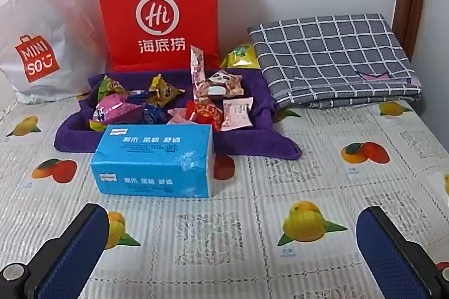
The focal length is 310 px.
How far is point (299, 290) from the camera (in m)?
0.280
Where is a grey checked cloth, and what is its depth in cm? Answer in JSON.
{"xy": [343, 59], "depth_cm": 62.1}
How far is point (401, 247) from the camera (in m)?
0.080
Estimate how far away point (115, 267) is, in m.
0.299
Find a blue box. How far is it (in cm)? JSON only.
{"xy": [139, 159], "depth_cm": 36.7}
